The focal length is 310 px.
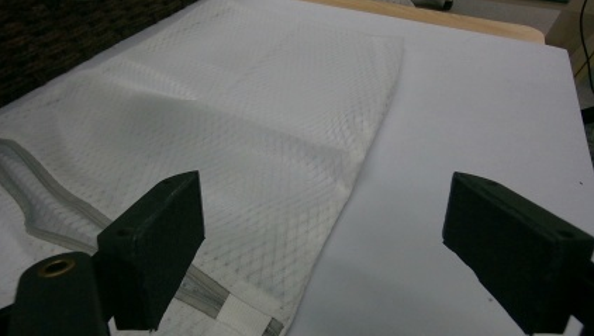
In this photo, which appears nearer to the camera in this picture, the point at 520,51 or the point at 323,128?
the point at 323,128

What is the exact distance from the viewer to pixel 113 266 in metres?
0.06

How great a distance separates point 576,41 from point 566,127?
1.32 m

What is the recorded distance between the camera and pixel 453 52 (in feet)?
1.05

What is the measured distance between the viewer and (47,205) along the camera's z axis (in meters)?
0.19

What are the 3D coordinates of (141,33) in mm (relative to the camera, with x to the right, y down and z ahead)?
(-183, -160, 357)

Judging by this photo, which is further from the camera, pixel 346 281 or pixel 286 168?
pixel 286 168

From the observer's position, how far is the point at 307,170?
0.21m

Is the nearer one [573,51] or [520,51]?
[520,51]

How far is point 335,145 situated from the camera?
0.741 feet

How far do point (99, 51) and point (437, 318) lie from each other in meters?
0.39

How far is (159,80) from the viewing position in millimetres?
287

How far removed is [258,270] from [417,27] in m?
0.34

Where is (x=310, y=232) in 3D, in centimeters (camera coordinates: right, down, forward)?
(0.8, 3.8, 17.9)

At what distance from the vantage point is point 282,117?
25.0cm

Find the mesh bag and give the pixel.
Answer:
(231, 132)

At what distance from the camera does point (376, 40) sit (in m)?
0.34

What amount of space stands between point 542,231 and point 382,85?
22.9 cm
